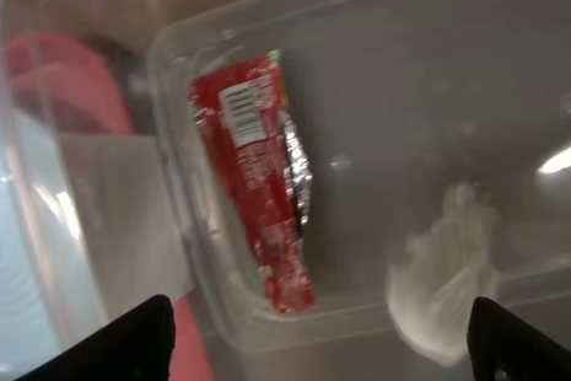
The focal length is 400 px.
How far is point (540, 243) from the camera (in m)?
0.204
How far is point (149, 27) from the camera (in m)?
0.215
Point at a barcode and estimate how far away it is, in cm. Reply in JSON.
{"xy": [238, 96], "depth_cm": 21.2}
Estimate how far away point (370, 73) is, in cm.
20.9
